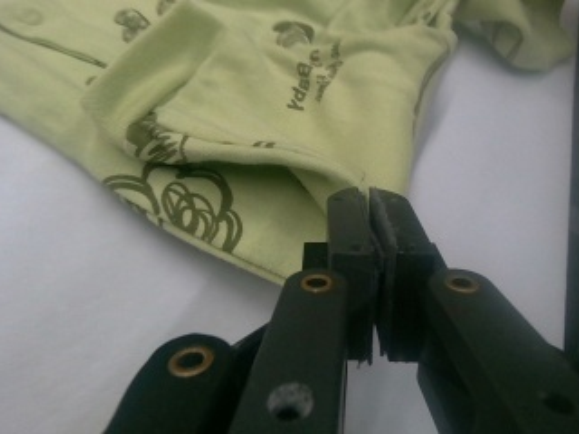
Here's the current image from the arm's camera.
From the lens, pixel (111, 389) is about 0.110m away.
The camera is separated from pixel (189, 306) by 0.125m.
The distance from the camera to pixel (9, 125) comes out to 0.155m.
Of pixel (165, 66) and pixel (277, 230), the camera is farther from pixel (165, 66).
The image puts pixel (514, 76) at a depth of 0.210m.
